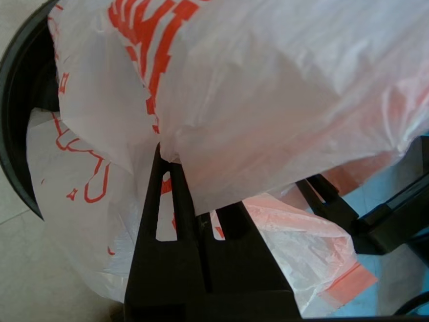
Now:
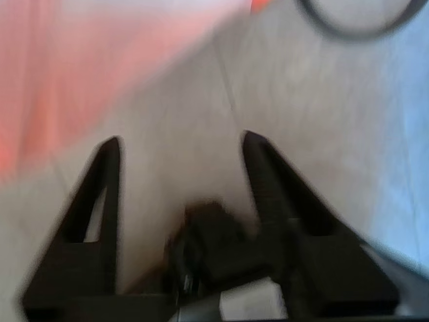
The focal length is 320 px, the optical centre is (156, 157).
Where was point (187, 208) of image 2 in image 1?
[112, 311]
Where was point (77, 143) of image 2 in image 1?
[7, 280]
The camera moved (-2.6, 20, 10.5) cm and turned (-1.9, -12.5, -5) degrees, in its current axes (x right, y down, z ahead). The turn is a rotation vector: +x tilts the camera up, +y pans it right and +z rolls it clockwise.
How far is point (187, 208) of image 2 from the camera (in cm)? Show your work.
In image 1: (112, 311)
Lens distortion: small
With the camera's turn undone = (112, 311) rotated by (1.9, 12.5, 5) degrees = (170, 295)
Shift in y = 295 − 208 = 87 px
Pixels from centre = 295 − 157 = 138 px
Depth = (focal length × move down − pixels from centre × move ahead) / shift = (320 × 20 − 138 × 10.5) / 87 = (6400 − 1449) / 87 = 4951 / 87 = 56.9 cm
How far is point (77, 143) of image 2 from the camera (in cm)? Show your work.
In image 1: (7, 280)
Lens distortion: small
With the camera's turn undone = (7, 280) rotated by (1.9, 12.5, 5) degrees = (78, 250)
Shift in y = 250 − 143 = 107 px
Pixels from centre = 250 − 157 = 93 px
Depth = (focal length × move down − pixels from centre × move ahead) / shift = (320 × 20 − 93 × 10.5) / 107 = (6400 − 976.5) / 107 = 5423.5 / 107 = 50.7 cm
